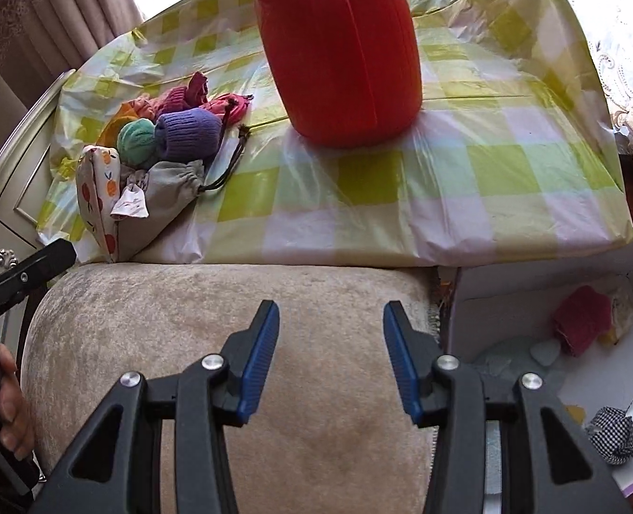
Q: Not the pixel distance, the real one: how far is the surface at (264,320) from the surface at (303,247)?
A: 4.5 inches
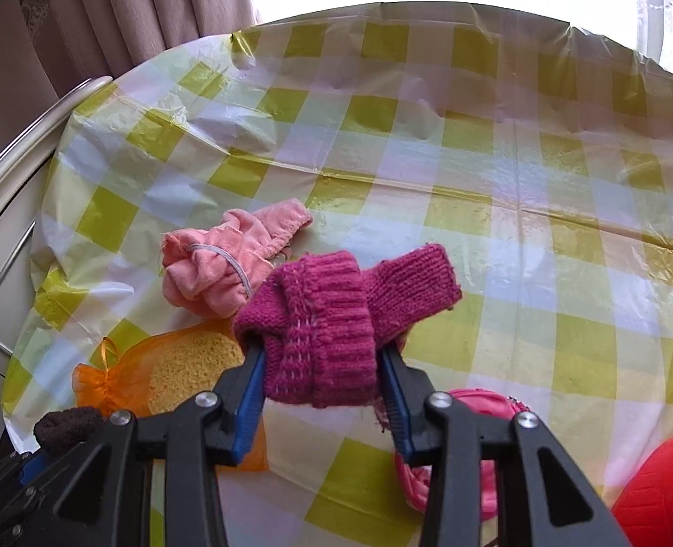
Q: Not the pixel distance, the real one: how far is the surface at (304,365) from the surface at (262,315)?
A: 1.0 inches
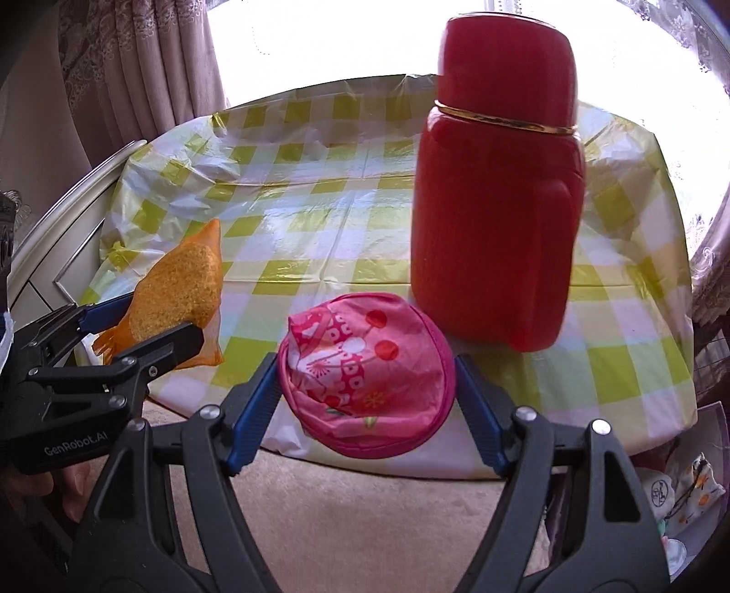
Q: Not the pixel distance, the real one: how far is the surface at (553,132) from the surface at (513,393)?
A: 7.0 inches
